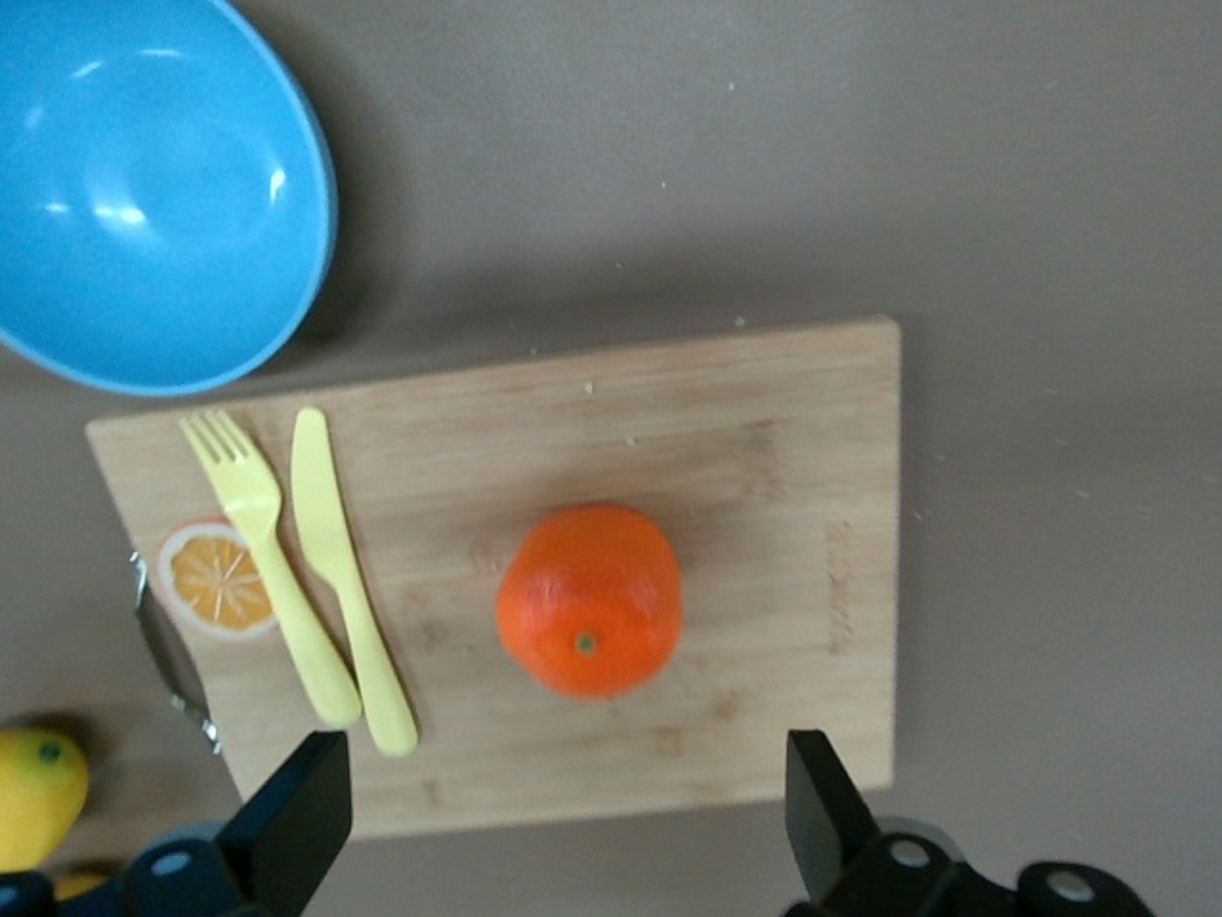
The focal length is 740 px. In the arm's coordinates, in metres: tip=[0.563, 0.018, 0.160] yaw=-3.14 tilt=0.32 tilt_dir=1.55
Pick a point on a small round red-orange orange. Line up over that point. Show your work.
Small round red-orange orange: at (589, 598)
Going straight down, the gripper lands at: (594, 466)
Gap right in the image: about -0.001 m
Gap up in the image: about -0.027 m
Image right, in the arm's axes = (cos(yaw), sin(yaw)) = (cos(-3.14), sin(-3.14)) = (-1.000, -0.002)
Image up, in the arm's axes = (-sin(yaw), cos(yaw)) = (0.002, -1.000)
Move = gap right * image right + gap up * image up = -0.001 * (-1.000, -0.002) + (-0.027) * (0.002, -1.000) = (0.001, 0.027) m
New position = tip + move = (0.563, 0.018) + (0.001, 0.027) = (0.564, 0.045) m
Distance to move = sqrt(0.001^2 + 0.027^2) = 0.027 m
Already lined up (within 0.02 m)? 0.027 >= 0.02, so no
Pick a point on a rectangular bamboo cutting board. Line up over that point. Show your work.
Rectangular bamboo cutting board: at (764, 478)
Going straight down, the gripper lands at: (594, 466)
Gap right in the image: about 0.071 m
Gap up in the image: about -0.007 m
Image right, in the arm's axes = (cos(yaw), sin(yaw)) = (cos(-3.14), sin(-3.14)) = (-1.000, -0.002)
Image up, in the arm's axes = (-sin(yaw), cos(yaw)) = (0.002, -1.000)
Move = gap right * image right + gap up * image up = 0.071 * (-1.000, -0.002) + (-0.007) * (0.002, -1.000) = (-0.071, 0.007) m
New position = tip + move = (0.563, 0.018) + (-0.071, 0.007) = (0.492, 0.025) m
Distance to move = sqrt((-0.071)^2 + 0.007^2) = 0.071 m
Already lined up (within 0.02 m)? 0.071 >= 0.02, so no
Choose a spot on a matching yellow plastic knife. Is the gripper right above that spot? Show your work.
Matching yellow plastic knife: at (350, 579)
Going straight down, the gripper lands at: (594, 466)
Gap right in the image: about -0.108 m
Gap up in the image: about -0.050 m
Image right, in the arm's axes = (cos(yaw), sin(yaw)) = (cos(-3.14), sin(-3.14)) = (-1.000, -0.002)
Image up, in the arm's axes = (-sin(yaw), cos(yaw)) = (0.002, -1.000)
Move = gap right * image right + gap up * image up = -0.108 * (-1.000, -0.002) + (-0.050) * (0.002, -1.000) = (0.108, 0.050) m
New position = tip + move = (0.563, 0.018) + (0.108, 0.050) = (0.671, 0.068) m
Distance to move = sqrt(0.108^2 + 0.050^2) = 0.119 m
Lined up (within 0.02 m)? 0.119 >= 0.02, so no
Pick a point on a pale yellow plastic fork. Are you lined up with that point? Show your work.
Pale yellow plastic fork: at (264, 564)
Going straight down, the gripper lands at: (594, 466)
Gap right in the image: about -0.142 m
Gap up in the image: about -0.039 m
Image right, in the arm's axes = (cos(yaw), sin(yaw)) = (cos(-3.14), sin(-3.14)) = (-1.000, -0.002)
Image up, in the arm's axes = (-sin(yaw), cos(yaw)) = (0.002, -1.000)
Move = gap right * image right + gap up * image up = -0.142 * (-1.000, -0.002) + (-0.039) * (0.002, -1.000) = (0.142, 0.039) m
New position = tip + move = (0.563, 0.018) + (0.142, 0.039) = (0.705, 0.057) m
Distance to move = sqrt(0.142^2 + 0.039^2) = 0.147 m
Lined up (within 0.02 m)? 0.147 >= 0.02, so no
